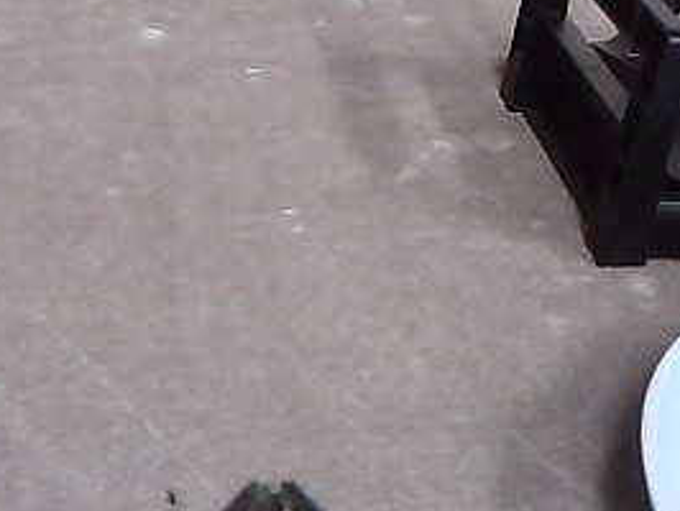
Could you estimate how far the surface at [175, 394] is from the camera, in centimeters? About 29.8cm.
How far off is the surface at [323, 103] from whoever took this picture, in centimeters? About 44.6cm.
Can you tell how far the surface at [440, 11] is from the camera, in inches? About 21.1in.
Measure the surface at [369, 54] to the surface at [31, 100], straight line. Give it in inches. About 5.7in.
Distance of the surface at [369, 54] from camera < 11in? Nope.
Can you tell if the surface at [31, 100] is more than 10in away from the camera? Yep.
